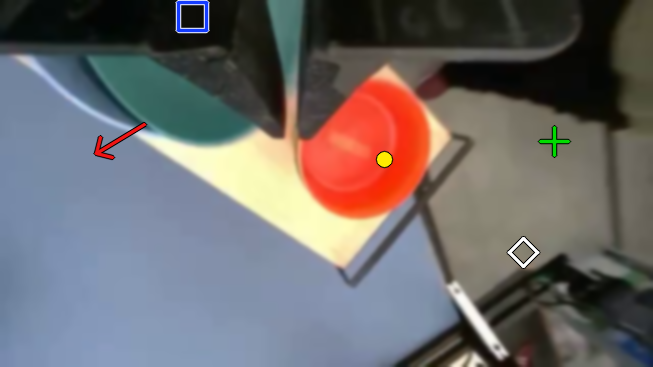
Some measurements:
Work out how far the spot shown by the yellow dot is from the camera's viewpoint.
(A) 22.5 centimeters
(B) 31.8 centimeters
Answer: B
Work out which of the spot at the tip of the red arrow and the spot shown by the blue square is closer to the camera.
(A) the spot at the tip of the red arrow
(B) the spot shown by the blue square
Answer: B
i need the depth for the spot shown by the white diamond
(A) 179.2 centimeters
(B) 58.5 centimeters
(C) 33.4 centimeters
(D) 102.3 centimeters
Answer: A
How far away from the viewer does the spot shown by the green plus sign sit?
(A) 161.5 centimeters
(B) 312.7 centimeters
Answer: A
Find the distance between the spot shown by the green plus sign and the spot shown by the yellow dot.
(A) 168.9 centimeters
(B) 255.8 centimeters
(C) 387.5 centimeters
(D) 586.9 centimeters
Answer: A
